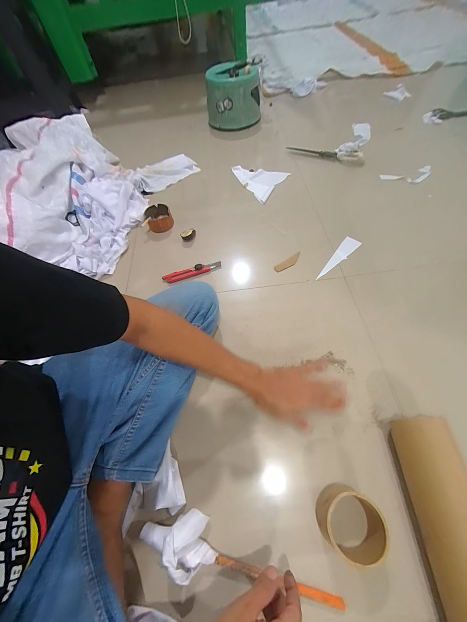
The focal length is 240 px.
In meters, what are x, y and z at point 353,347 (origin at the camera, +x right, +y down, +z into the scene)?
(0.276, 0.083, 0.548)

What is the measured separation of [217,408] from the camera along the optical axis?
490mm

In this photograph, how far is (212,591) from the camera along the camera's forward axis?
36.4 centimetres

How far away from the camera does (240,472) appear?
441 mm

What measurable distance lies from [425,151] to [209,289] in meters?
1.221

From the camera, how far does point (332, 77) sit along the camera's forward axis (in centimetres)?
136.0

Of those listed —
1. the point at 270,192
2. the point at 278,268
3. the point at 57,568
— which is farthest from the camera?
the point at 270,192

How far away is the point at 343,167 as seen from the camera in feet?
2.993

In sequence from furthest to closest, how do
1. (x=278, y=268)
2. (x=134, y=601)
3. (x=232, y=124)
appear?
(x=232, y=124)
(x=278, y=268)
(x=134, y=601)

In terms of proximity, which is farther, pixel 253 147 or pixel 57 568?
pixel 253 147

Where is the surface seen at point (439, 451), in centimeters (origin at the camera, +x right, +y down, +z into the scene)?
(32.3, 22.0, 37.5)

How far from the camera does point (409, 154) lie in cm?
103.7

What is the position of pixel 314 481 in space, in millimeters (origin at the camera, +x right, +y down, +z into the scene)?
(144, 303, 425)

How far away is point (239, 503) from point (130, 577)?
19.7cm

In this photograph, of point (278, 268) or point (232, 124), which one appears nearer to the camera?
point (278, 268)

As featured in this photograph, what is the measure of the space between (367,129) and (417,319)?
93.3cm

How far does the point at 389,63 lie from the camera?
4.852 feet

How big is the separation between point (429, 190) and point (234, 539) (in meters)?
1.083

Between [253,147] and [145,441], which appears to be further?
[253,147]

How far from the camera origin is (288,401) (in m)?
0.437

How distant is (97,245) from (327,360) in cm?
73.6

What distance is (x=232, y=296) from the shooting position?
2.116ft

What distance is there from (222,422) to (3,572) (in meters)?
0.319
